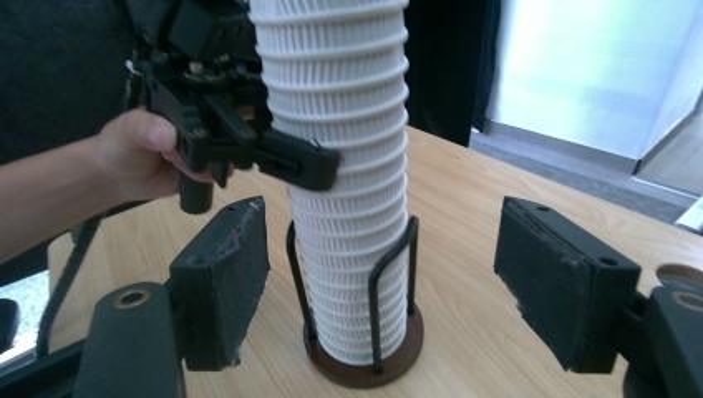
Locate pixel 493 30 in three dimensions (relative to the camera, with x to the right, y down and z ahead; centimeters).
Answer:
(66.9, -78.8, 168.3)

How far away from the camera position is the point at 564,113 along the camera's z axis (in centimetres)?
167.6

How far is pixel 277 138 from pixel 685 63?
72.77 inches

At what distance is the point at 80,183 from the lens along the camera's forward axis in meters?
0.256

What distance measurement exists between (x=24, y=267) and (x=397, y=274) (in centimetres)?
132.3

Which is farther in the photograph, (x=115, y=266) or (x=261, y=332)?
(x=115, y=266)

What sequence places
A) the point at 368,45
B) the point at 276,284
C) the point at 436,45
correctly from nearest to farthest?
the point at 368,45, the point at 276,284, the point at 436,45

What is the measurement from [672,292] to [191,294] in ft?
0.285

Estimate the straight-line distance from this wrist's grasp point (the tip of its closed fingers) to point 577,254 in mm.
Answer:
55

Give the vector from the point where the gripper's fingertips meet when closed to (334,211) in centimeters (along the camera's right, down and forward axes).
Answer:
(-1.8, 0.1, 9.2)

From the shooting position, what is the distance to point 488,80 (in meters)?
1.844

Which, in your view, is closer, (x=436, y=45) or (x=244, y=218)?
(x=244, y=218)

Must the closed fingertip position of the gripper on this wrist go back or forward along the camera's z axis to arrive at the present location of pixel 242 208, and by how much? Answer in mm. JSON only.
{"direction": "back", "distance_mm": 20}

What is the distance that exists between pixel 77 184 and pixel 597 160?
1.918m

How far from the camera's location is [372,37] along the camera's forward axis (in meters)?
0.160

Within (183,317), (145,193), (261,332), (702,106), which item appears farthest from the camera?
(702,106)

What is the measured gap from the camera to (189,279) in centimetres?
6.7

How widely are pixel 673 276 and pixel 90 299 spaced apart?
60.3cm

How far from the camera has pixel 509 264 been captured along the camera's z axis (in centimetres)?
9.5

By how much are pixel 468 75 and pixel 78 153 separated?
1403 millimetres

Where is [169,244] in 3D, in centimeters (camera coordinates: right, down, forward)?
(-23.2, 6.0, 46.2)

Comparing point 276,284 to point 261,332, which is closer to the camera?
point 261,332

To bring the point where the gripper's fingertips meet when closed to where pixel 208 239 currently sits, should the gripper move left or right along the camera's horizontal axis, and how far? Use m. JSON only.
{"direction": "left", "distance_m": 0.039}

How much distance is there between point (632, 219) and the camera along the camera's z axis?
0.419m

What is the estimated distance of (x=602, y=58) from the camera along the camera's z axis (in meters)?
1.468

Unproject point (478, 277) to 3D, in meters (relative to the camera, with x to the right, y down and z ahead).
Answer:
(0.130, 0.081, 0.368)

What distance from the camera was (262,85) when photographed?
0.239 m
